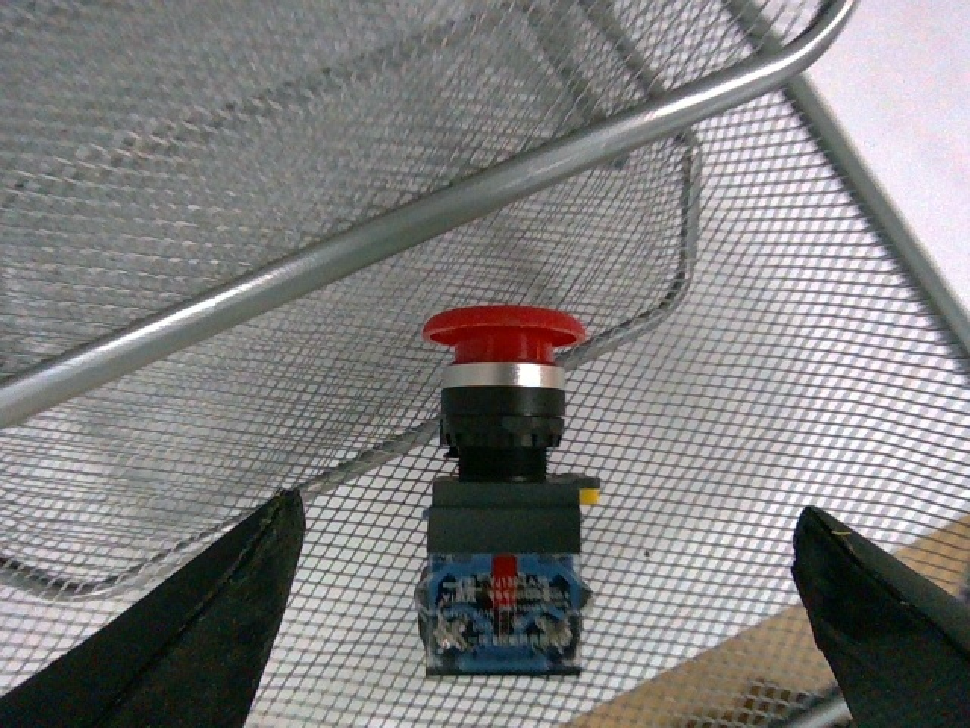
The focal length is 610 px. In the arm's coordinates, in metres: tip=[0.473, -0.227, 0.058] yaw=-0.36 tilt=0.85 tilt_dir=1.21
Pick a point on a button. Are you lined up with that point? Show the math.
Button: pixel (499, 514)
Where the gripper would land if lowered straight down: (525, 513)
Error right in the picture ≈ -0.005 m
Error up in the picture ≈ 0.000 m
Picture right, in the arm's axes = (cos(yaw), sin(yaw)) = (cos(-0.36), sin(-0.36)) = (0.936, -0.352)
Picture up, in the arm's axes = (-sin(yaw), cos(yaw)) = (0.352, 0.936)
Move = error right × picture right + error up × picture up = -0.005 × (0.936, -0.352) + 0.000 × (0.352, 0.936) = (-0.005, 0.002) m
New position = tip + move = (0.473, -0.227) + (-0.005, 0.002) = (0.468, -0.225) m
Length of the move = √((-0.005)² + 0.002²) = 0.005 m
Lined up (within 0.02 m)? 0.005 < 0.02, so yes
